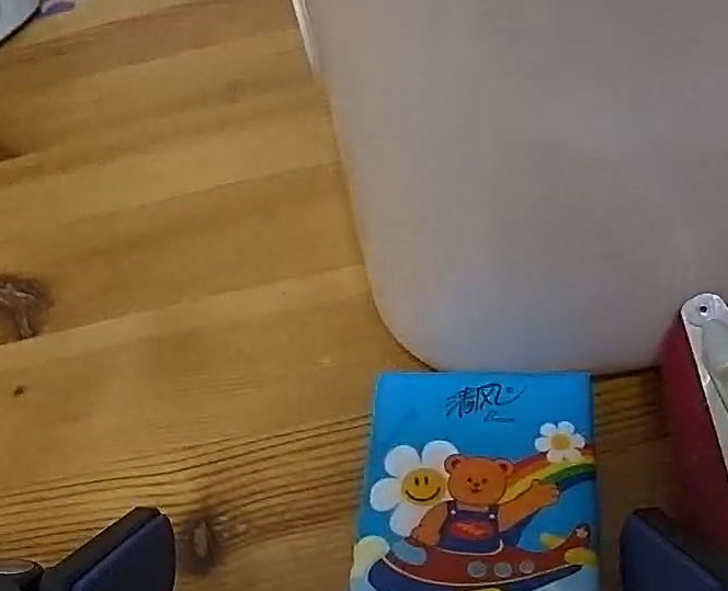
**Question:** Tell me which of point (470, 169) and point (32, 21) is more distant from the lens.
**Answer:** Point (32, 21) is deeper.

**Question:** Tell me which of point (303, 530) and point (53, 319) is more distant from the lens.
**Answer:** Point (53, 319) is deeper.

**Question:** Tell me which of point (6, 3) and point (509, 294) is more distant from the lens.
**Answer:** Point (6, 3) is deeper.

